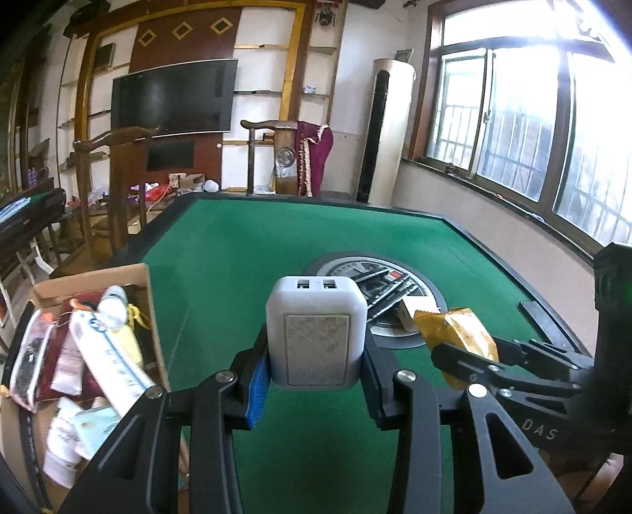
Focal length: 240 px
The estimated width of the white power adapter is 3.5 centimeters.
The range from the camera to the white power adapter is 8.0 centimeters.
